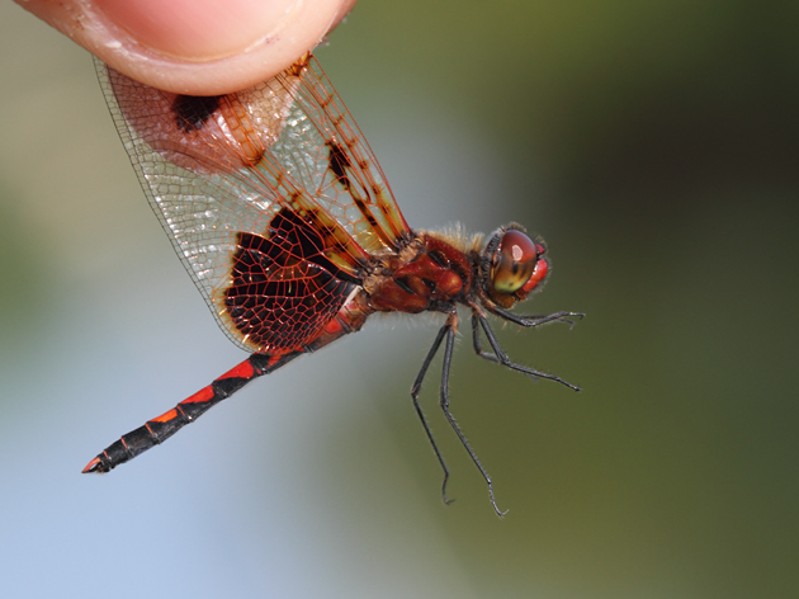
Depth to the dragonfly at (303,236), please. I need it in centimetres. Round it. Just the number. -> 5
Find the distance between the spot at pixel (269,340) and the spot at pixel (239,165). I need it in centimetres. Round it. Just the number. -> 1
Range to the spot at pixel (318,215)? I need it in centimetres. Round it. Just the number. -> 5
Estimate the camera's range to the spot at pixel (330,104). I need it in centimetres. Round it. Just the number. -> 5
